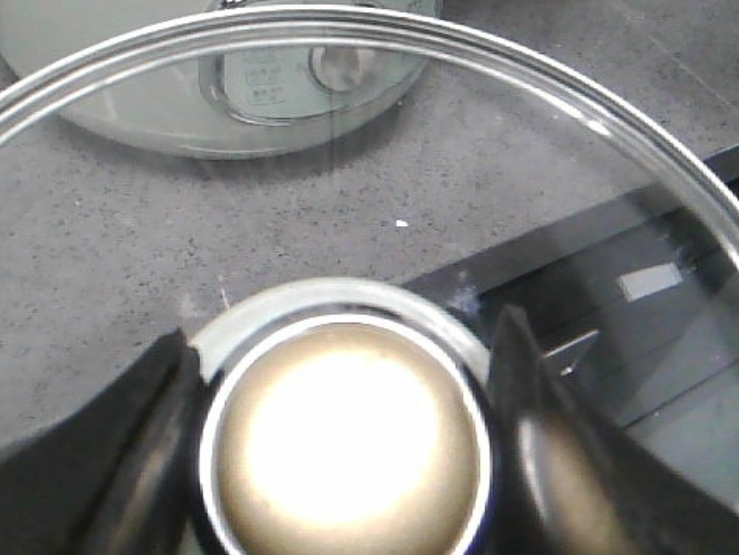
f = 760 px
What's the camera depth reading for the spot at x=10, y=467?
[1] 8 inches [2] 12 inches [3] 5 inches [4] 3 inches
4
Compared with the spot at x=512, y=392, is the spot at x=539, y=17 closer to the camera?
[1] No [2] Yes
1
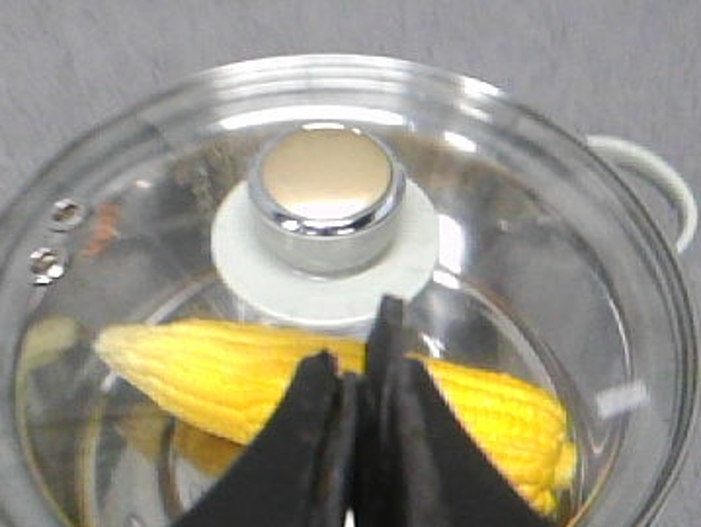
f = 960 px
What's the camera depth reading for the spot at x=0, y=301?
[1] 13 inches [2] 22 inches
1
Compared with the spot at x=493, y=408, is the spot at x=303, y=453 closer to the camera?
[1] No [2] Yes
2
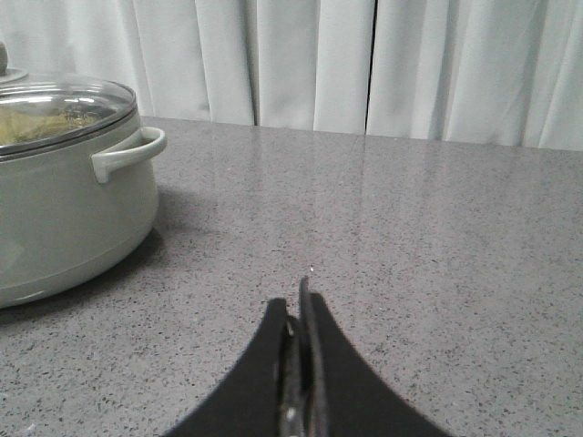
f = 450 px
What's the camera depth reading for the spot at x=178, y=41?
[1] 47 inches [2] 72 inches [3] 20 inches [4] 30 inches
4
Compared with the spot at x=521, y=232, is the spot at x=292, y=413 closer to the camera?
[1] Yes [2] No
1
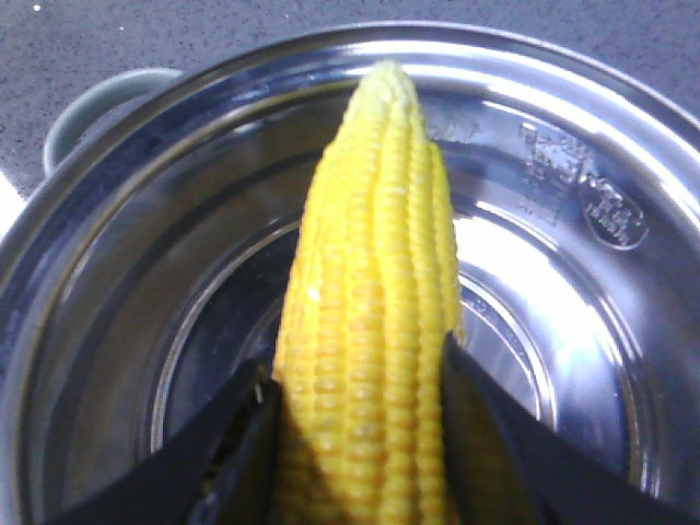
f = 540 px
What's the camera depth reading for the spot at x=291, y=383?
[1] 3 inches [2] 6 inches [3] 4 inches
3
Compared with the spot at x=683, y=305, is the spot at x=563, y=323 closer to the camera?
[1] Yes [2] No
2
